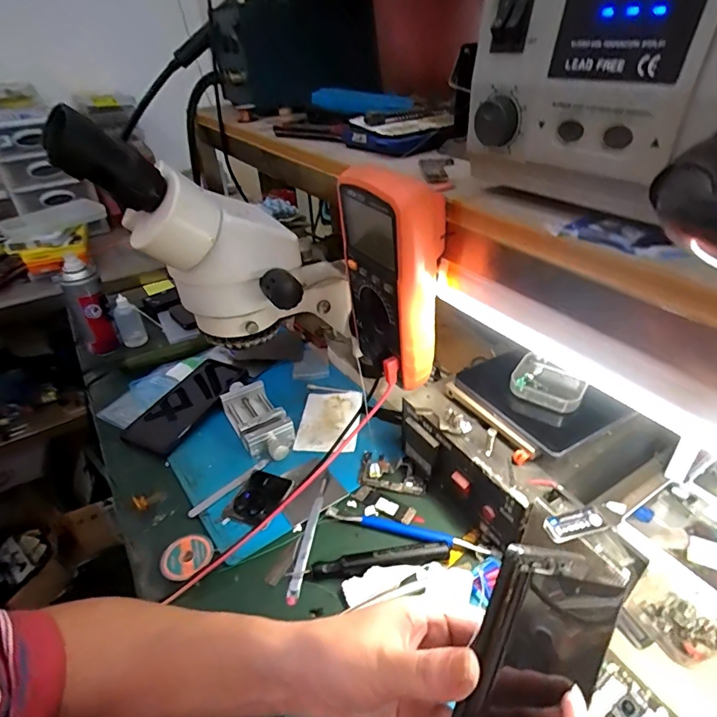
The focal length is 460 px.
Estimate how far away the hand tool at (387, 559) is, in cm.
42.2
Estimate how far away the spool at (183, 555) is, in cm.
43.3
